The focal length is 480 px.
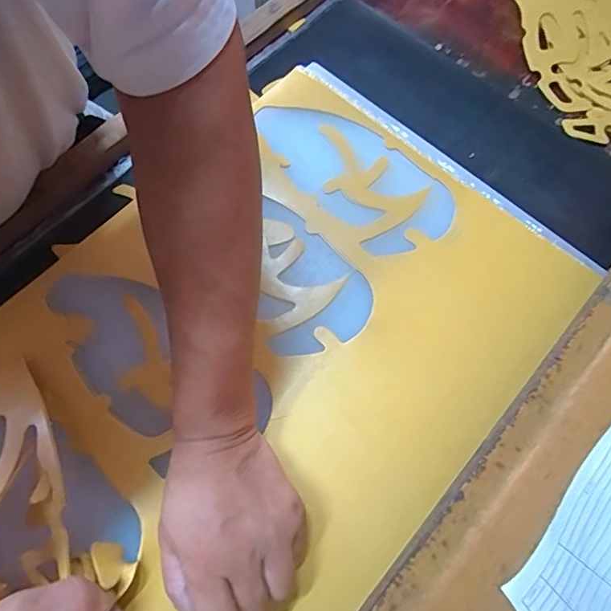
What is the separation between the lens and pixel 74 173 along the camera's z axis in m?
0.479

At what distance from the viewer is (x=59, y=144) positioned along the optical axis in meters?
0.444

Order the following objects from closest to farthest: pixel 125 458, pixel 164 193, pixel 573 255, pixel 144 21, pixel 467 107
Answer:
pixel 144 21 → pixel 164 193 → pixel 125 458 → pixel 573 255 → pixel 467 107

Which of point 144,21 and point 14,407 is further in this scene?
point 14,407

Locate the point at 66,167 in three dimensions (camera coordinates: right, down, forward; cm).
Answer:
(-23.9, -13.8, 46.8)

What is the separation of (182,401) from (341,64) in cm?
44.8

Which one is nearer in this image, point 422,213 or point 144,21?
point 144,21

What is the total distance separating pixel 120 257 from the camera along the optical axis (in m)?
0.483

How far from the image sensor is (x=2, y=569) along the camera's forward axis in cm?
35.1

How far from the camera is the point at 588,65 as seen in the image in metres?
0.533

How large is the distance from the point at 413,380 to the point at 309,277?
0.425 ft

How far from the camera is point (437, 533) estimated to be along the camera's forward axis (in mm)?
314

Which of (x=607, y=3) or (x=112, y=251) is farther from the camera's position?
(x=607, y=3)

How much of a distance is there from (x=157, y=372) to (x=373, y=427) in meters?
0.187

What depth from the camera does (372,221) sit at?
17.65 inches

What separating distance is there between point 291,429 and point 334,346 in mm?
78

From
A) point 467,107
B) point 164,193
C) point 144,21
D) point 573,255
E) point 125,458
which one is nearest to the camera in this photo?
point 144,21

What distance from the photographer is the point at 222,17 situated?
23.3 cm

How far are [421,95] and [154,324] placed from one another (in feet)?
1.322

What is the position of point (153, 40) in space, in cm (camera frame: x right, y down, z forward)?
(-7.1, -12.3, 21.6)

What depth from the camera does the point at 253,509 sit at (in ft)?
1.069

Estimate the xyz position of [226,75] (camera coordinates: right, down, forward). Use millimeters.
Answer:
(-41, -120, 243)

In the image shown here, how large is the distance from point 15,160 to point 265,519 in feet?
1.084
